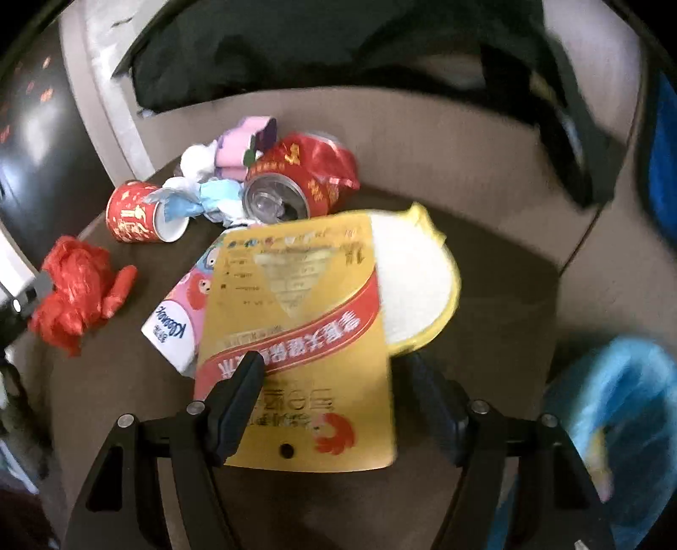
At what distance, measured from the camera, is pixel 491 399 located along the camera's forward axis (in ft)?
0.38

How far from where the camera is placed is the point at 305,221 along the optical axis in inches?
6.47

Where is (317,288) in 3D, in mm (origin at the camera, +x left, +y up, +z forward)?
(10, -1, 138)

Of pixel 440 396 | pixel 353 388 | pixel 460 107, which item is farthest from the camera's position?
pixel 460 107

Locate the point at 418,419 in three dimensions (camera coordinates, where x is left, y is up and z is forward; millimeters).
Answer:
(-42, -68, 117)

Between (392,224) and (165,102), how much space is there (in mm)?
461

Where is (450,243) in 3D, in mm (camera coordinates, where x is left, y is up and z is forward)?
(-88, 34, 184)

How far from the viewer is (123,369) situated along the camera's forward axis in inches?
5.67

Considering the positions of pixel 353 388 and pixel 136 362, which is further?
pixel 136 362

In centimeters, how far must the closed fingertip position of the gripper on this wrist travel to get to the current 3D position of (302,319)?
2.7

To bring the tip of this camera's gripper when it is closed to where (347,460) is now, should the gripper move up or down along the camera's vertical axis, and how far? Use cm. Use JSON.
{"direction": "down", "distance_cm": 3.9}

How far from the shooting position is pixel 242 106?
0.25 m

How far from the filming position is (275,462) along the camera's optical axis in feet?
0.32

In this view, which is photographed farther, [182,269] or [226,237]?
[182,269]

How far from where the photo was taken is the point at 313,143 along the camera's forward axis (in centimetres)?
20.3

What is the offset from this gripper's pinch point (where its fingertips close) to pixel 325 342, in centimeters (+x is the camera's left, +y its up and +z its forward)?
(0.6, 1.0, -0.6)

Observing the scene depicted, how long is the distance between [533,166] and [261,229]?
7.76 inches

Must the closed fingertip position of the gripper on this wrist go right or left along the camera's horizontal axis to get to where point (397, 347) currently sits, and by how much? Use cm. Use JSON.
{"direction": "right", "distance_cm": 3.0}

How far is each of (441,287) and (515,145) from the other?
11.9cm

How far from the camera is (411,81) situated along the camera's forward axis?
145 mm

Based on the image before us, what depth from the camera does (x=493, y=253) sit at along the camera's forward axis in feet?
0.57

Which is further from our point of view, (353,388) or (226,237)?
(226,237)

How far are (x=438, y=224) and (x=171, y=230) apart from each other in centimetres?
24.1

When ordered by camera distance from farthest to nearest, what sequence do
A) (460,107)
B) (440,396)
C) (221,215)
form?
(221,215) > (460,107) > (440,396)

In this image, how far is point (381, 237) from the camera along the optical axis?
166mm

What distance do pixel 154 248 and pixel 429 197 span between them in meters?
0.28

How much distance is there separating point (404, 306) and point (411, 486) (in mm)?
96
